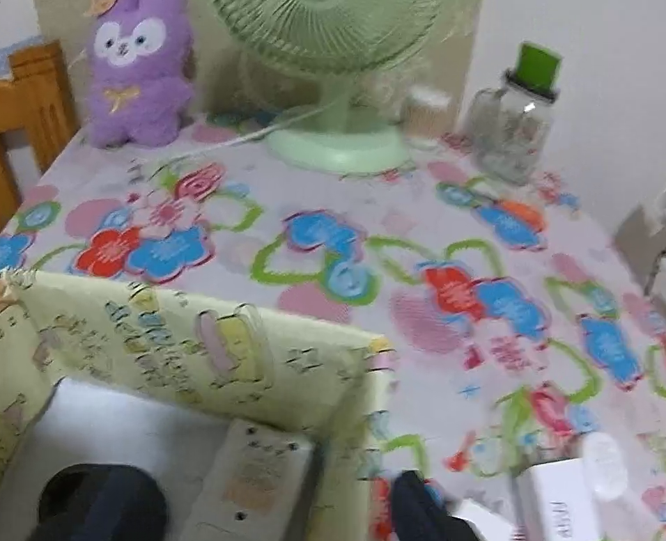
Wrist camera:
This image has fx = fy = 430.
**depth from camera for the surface at (131, 366)
Give it in cm. Leave out the unit.**
19.5

**Farther one, the surface at (593, 415) or the surface at (299, 11)?**
surface at (299, 11)

**Need the farther of the surface at (227, 60) and the surface at (12, 458) from the camera.**
surface at (227, 60)

**What's the camera depth reading for the surface at (213, 375)? Give it in cm. Leave out the unit.**
19.2

**What's the z-distance of the surface at (576, 133) from the camera? Give it in cm. Leave out the unit.**
62.8

